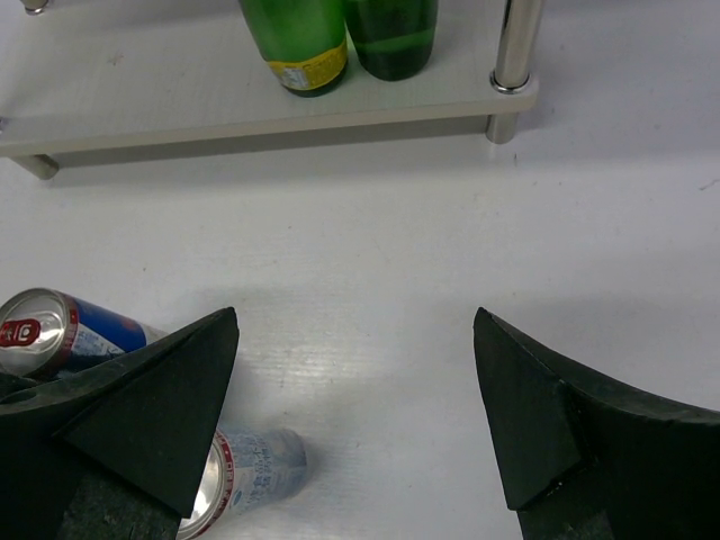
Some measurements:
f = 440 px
Centering the tool tip on the shelf leg located at (x=521, y=21) calls for a sideways translation of 100 millimetres right.
Relative to the gripper, the can located at (x=56, y=334) is on the left.
The camera is separated from the can located at (x=56, y=334) by 235 millimetres.
The left/right displacement of the green bottle located at (x=298, y=34) relative to the tool tip is 45 millimetres left.
Looking down the gripper's axis, the fingertips are behind the shelf leg located at (x=521, y=21) by 216 millimetres.
